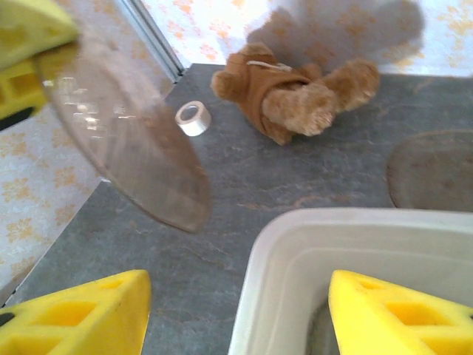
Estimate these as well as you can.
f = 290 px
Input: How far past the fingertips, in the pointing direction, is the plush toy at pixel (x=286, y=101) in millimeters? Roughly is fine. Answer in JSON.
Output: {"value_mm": 331}
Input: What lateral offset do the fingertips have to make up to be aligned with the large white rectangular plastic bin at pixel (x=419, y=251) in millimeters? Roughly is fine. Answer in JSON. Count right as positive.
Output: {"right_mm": 141}
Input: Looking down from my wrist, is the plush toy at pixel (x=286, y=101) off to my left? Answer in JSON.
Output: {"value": false}
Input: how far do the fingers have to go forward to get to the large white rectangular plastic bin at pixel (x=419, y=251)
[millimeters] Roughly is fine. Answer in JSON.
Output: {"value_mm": 108}
